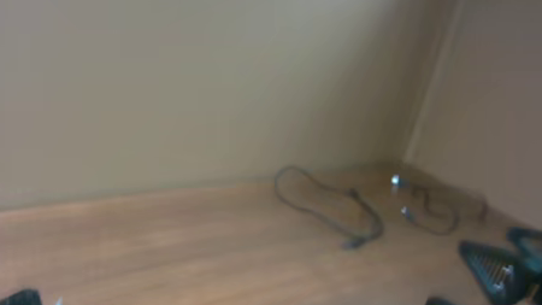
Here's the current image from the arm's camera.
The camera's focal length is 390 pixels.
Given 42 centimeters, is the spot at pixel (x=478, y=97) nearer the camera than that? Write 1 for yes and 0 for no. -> 0
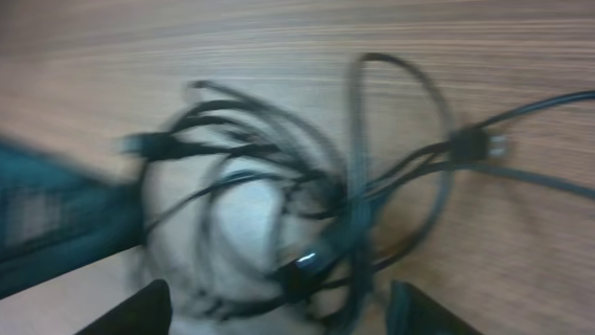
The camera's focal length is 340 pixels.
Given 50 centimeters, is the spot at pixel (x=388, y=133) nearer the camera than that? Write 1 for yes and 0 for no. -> 1
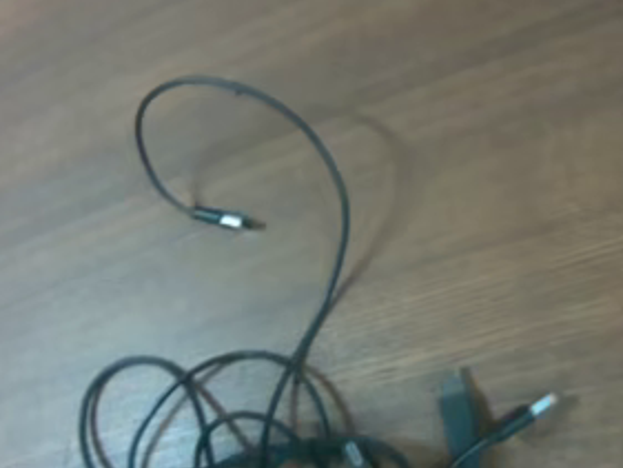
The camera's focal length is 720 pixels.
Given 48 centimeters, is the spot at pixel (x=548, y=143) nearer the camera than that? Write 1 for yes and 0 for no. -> 1
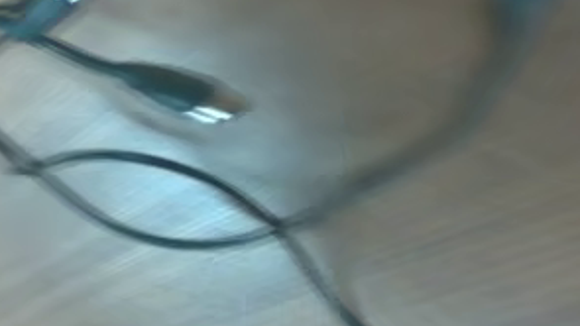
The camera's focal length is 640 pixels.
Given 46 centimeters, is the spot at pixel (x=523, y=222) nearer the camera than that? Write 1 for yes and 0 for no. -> 1
